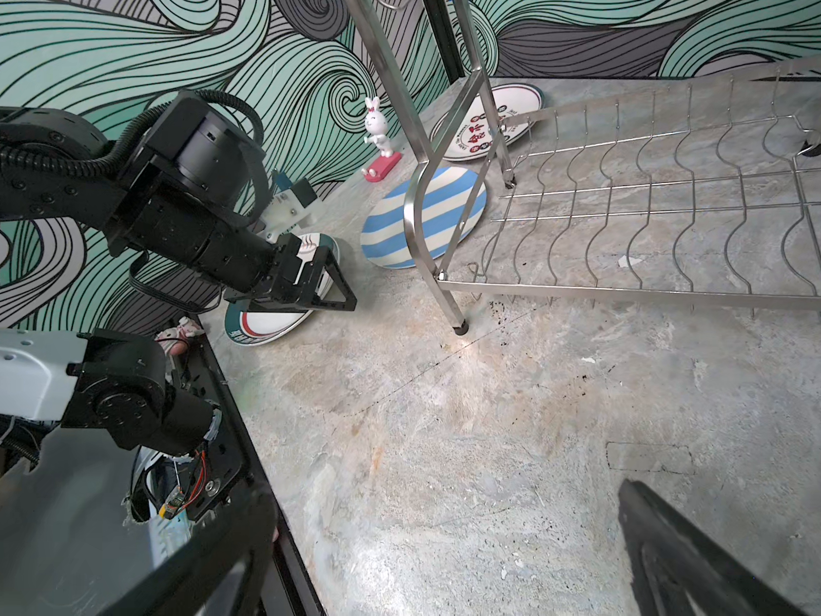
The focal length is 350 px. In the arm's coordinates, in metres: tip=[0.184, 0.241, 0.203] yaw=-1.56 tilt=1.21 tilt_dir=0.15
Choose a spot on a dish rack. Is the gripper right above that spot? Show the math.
Dish rack: pixel (617, 195)
Going straight down, the gripper lands at: (541, 573)
Error right in the image ≈ 0.151 m
Error up in the image ≈ 0.330 m
Image right, in the arm's axes = (cos(yaw), sin(yaw)) = (cos(-1.56), sin(-1.56)) = (0.011, -1.000)
Image up, in the arm's axes = (-sin(yaw), cos(yaw)) = (1.000, 0.011)
Move = error right * image right + error up * image up = 0.151 * (0.011, -1.000) + 0.330 * (1.000, 0.011) = (0.332, -0.147) m
New position = tip + move = (0.184, 0.241) + (0.332, -0.147) = (0.516, 0.094) m
Distance to move = sqrt(0.332^2 + (-0.147)^2) = 0.363 m
Lined up (within 0.02 m)? 0.363 >= 0.02, so no
